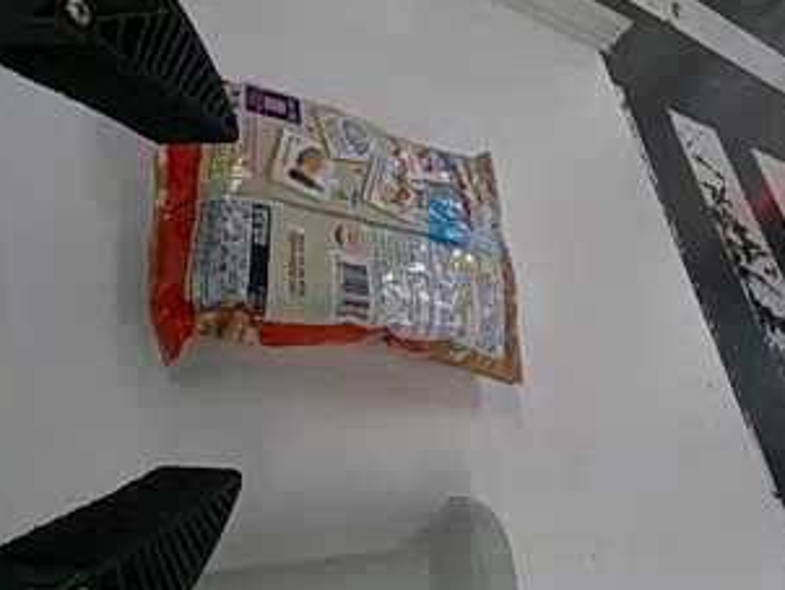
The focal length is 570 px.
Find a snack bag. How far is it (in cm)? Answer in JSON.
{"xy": [331, 243], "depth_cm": 28.3}
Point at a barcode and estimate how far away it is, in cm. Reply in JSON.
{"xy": [352, 271], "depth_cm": 28.1}
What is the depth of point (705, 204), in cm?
243.8
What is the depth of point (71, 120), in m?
0.289
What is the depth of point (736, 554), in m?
0.416
